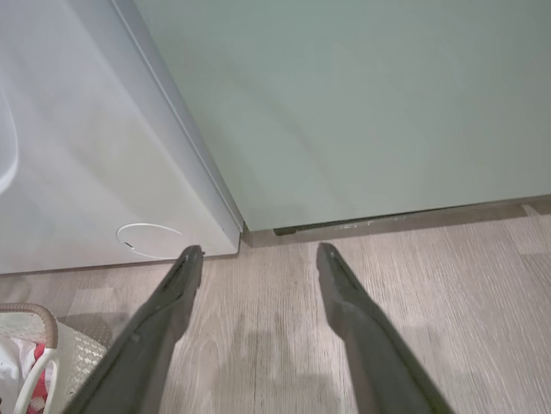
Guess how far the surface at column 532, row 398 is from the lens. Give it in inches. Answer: 11.7
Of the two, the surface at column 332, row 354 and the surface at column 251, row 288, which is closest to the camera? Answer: surface at column 332, row 354
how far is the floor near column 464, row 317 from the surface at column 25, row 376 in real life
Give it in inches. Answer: 23.5
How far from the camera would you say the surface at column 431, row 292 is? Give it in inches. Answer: 15.0
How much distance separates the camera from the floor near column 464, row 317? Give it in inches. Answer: 14.0
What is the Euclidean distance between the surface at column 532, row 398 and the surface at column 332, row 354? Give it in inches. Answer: 8.3
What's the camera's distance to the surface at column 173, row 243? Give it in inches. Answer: 16.2
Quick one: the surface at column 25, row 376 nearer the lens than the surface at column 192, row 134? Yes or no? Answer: No.
